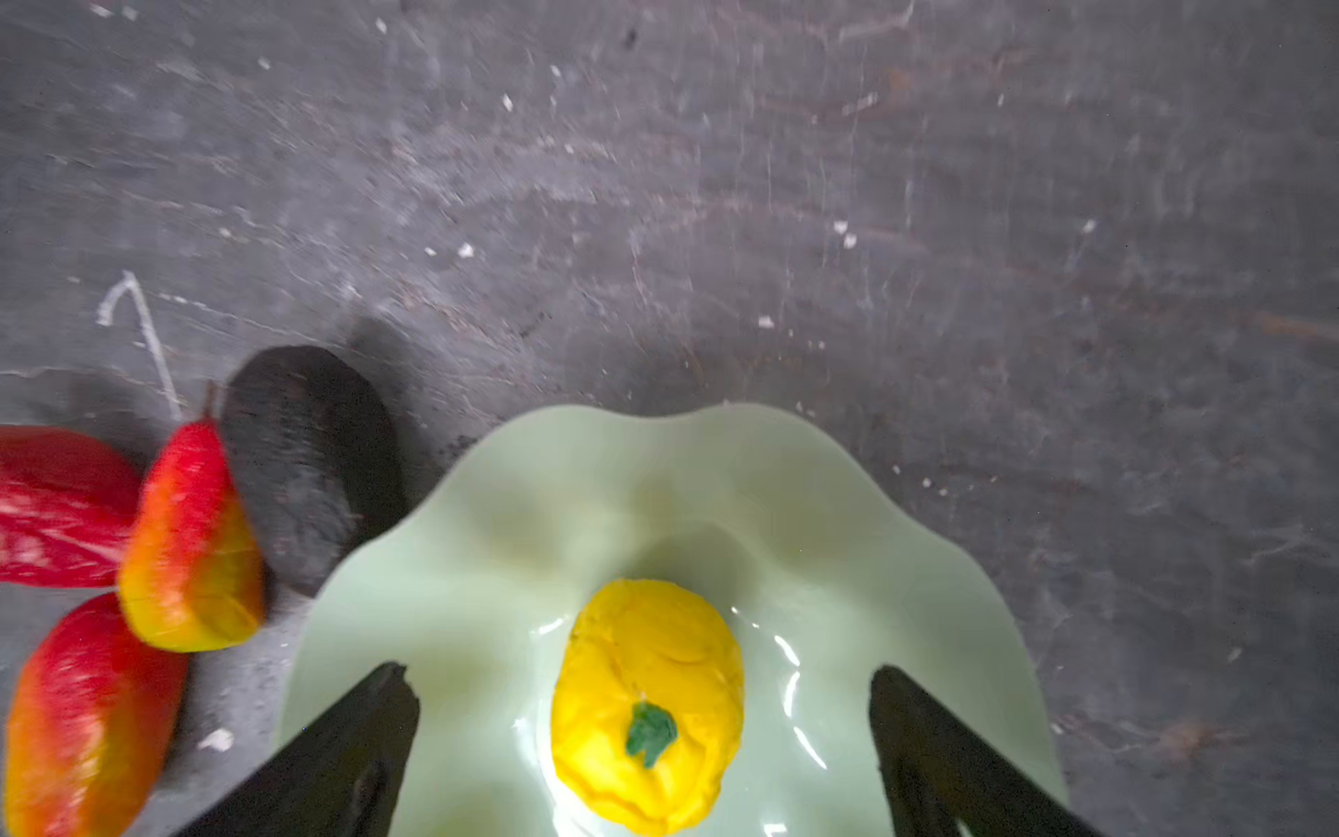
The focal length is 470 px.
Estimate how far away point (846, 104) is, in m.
0.203
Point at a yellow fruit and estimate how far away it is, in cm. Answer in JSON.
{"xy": [648, 695], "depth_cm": 11.9}
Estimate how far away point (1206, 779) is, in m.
0.178
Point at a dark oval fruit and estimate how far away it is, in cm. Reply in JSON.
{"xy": [304, 423], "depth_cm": 16.7}
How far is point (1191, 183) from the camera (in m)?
0.198
